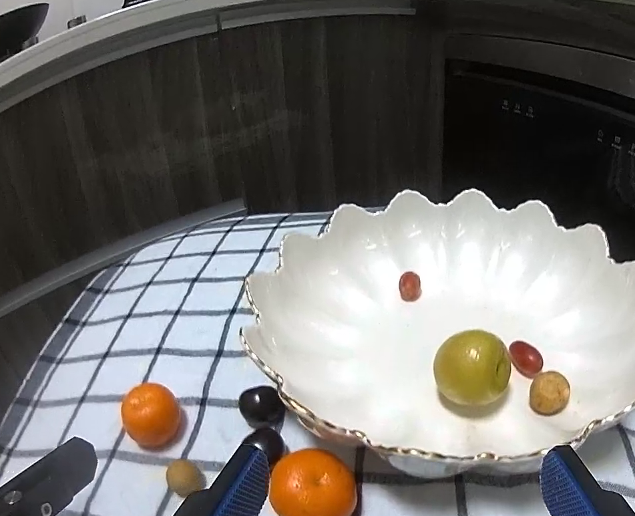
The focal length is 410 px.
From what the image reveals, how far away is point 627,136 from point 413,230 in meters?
0.32

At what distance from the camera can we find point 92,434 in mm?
266

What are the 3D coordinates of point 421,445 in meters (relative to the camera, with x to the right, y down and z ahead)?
(0.058, 0.107, 0.213)

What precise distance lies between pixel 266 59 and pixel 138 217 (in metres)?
0.34

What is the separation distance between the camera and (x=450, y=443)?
0.21 metres

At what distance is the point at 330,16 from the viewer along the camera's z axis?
0.64 metres

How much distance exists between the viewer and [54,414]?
0.29 metres

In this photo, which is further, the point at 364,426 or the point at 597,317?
the point at 597,317

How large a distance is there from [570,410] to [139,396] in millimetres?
284

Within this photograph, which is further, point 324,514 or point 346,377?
point 346,377

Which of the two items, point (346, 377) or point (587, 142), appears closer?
point (346, 377)

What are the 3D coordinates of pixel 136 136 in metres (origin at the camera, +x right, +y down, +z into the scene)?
(-0.308, -0.211, 0.624)

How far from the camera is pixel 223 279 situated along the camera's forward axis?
423 mm

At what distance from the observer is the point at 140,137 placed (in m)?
0.63

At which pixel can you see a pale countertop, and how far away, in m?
[331, 5], 0.630 m

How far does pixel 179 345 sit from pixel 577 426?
31.3 centimetres

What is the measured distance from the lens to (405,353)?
0.946ft

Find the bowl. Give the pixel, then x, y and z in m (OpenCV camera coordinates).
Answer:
(331, 341), at (0.010, 0.063, 0.305)

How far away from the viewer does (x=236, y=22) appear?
59.4 cm

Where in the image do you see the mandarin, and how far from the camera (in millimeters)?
(313, 490), 179 millimeters
